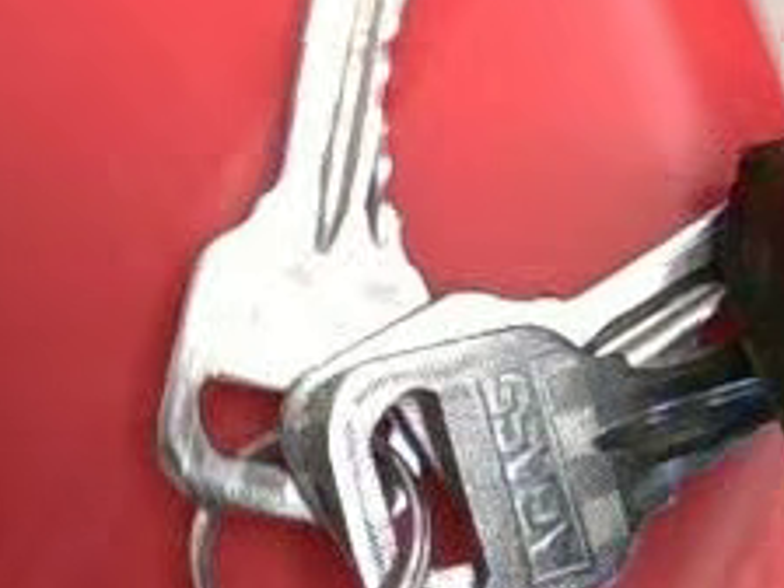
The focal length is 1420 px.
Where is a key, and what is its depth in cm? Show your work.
Position in the image: (565, 411)
Edge pixels: (480, 296), (605, 585)
Size in pixels = √((605 - 480)² + (585 - 296)²) = 315 px
Actual size ≈ 2.1 cm
Distance from the camera = focal length · actual size / size in pixels = 1420 · 2.1 / 315 = 9.5 cm
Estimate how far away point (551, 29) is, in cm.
11.0
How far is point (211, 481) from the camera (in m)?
0.098
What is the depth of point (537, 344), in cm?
9.8
